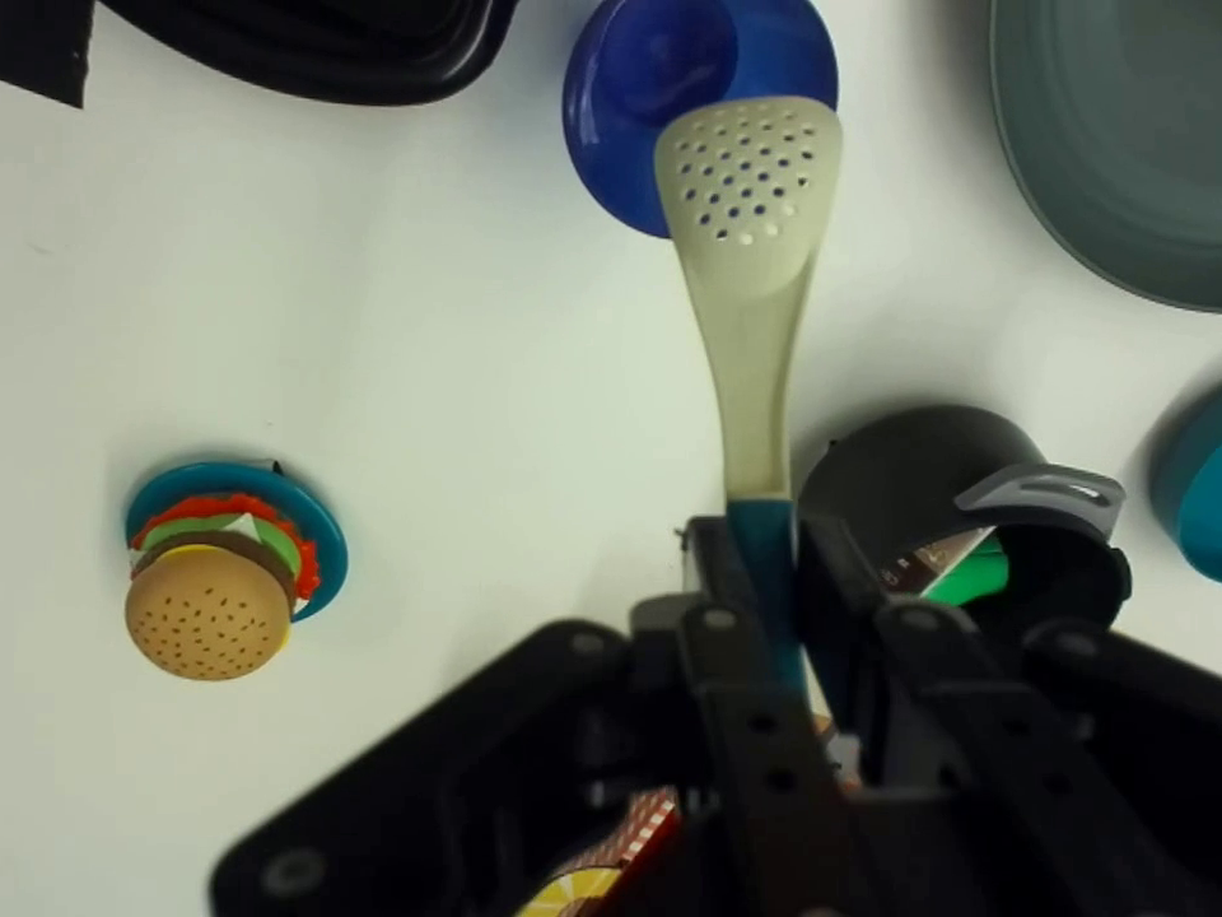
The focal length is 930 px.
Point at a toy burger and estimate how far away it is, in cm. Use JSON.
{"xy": [236, 545], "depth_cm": 39.6}
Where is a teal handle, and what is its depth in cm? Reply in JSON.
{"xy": [763, 517], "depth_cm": 17.0}
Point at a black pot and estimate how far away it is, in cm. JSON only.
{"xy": [937, 473], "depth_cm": 37.1}
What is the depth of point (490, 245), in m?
0.37
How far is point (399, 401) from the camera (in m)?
0.41
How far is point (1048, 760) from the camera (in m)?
0.09
